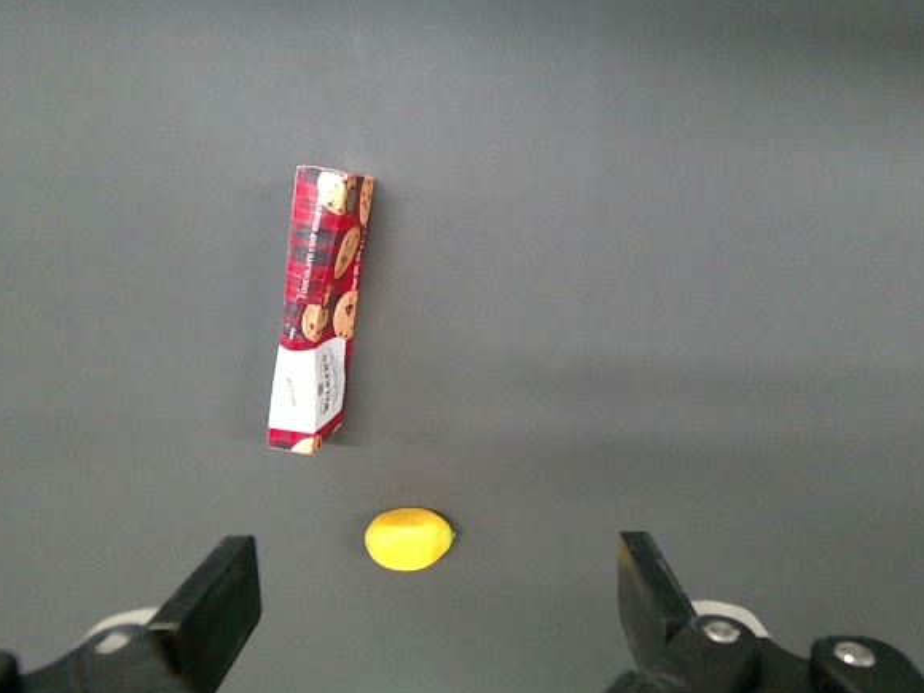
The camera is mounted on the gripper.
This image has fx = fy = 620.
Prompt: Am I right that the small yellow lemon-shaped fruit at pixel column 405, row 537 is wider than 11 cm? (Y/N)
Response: N

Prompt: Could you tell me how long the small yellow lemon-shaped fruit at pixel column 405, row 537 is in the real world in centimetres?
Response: 8.1 cm

